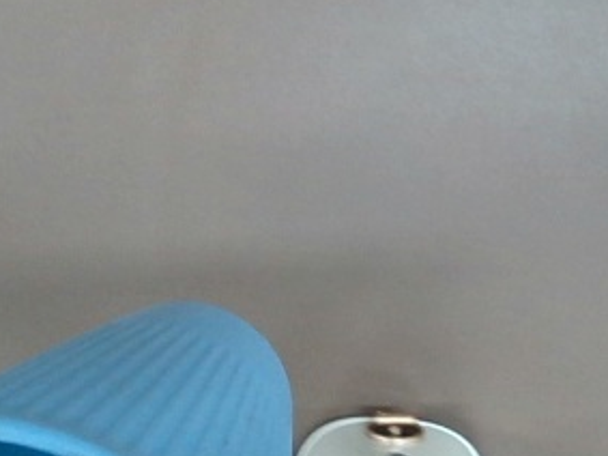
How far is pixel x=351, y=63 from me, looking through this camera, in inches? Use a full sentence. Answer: The range from the camera to pixel x=351, y=63 is 22.7 in.
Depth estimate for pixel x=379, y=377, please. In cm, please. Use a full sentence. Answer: Measured from the camera, pixel x=379, y=377 is 60.3 cm away.
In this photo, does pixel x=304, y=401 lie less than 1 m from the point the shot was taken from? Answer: Yes.
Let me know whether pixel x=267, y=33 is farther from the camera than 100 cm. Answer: No.
